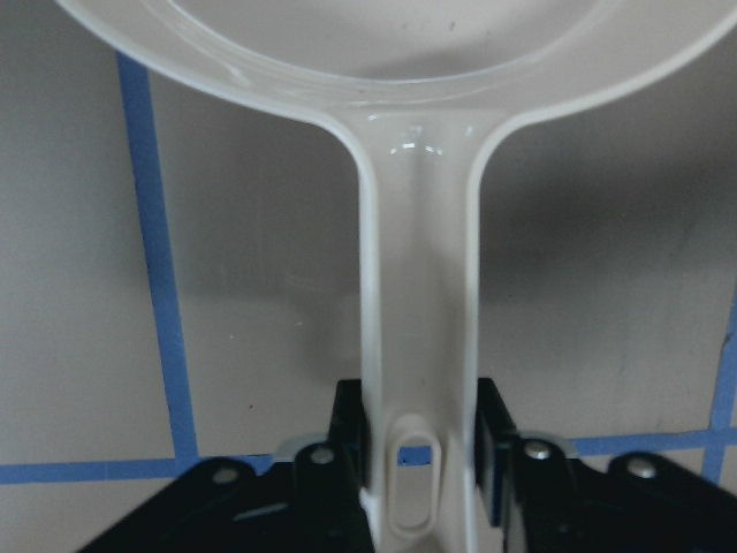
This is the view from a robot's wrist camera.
Of the spot at pixel (x=237, y=482) and the spot at pixel (x=538, y=302), the one farther from the camera is the spot at pixel (x=538, y=302).
The estimated depth of the spot at pixel (x=276, y=236) from the camera is 20.6 cm.
As far as I can tell, the spot at pixel (x=165, y=475) is 23.4 cm from the camera.
Along the camera's viewing axis, the spot at pixel (x=149, y=114) is 19.1 cm out.
The range from the camera to the spot at pixel (x=17, y=211) is 19.8 cm.
The distance from the camera to the spot at pixel (x=229, y=228) is 20.5 cm.
